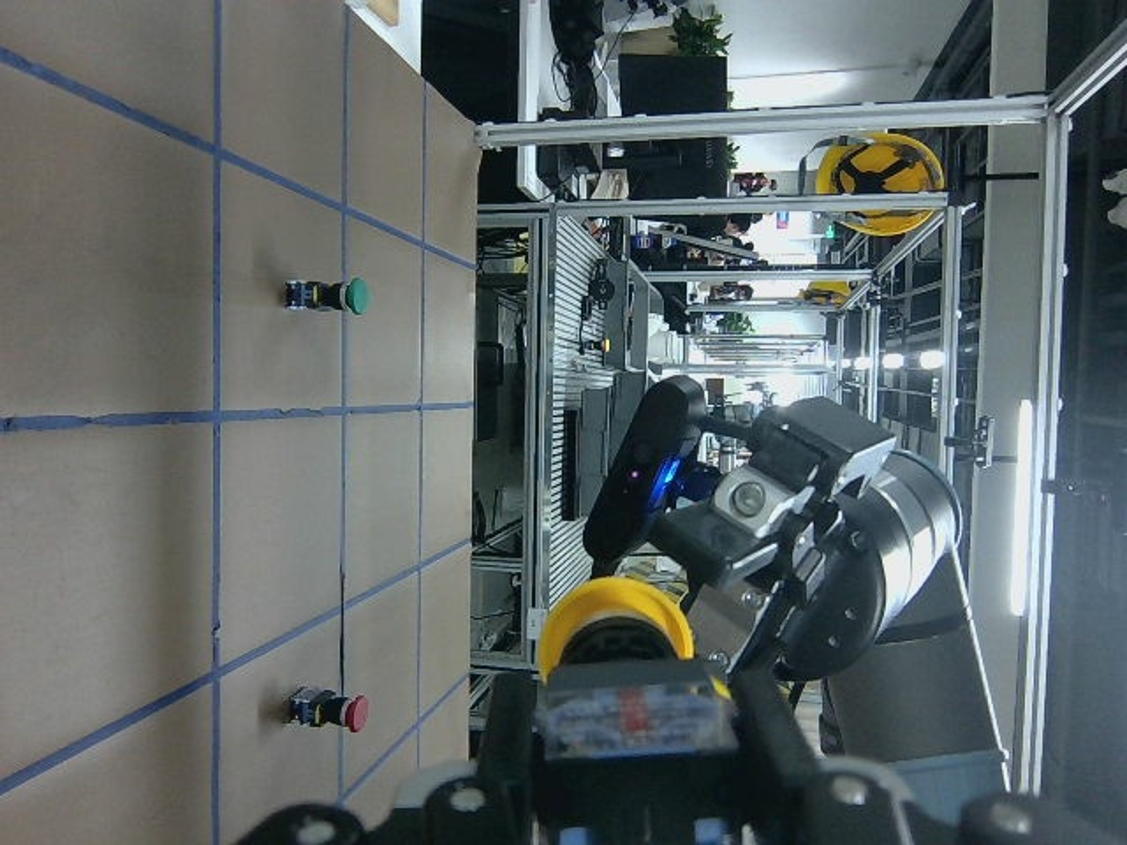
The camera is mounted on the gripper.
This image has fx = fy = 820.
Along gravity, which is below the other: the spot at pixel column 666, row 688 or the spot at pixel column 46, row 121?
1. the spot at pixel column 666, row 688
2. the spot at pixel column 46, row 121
2. the spot at pixel column 46, row 121
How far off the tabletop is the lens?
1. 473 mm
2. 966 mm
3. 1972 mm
1. 473 mm
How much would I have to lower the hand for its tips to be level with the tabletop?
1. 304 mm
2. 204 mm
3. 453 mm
3. 453 mm
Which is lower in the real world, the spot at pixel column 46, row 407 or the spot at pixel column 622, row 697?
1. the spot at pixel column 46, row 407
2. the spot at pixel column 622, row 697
1. the spot at pixel column 46, row 407
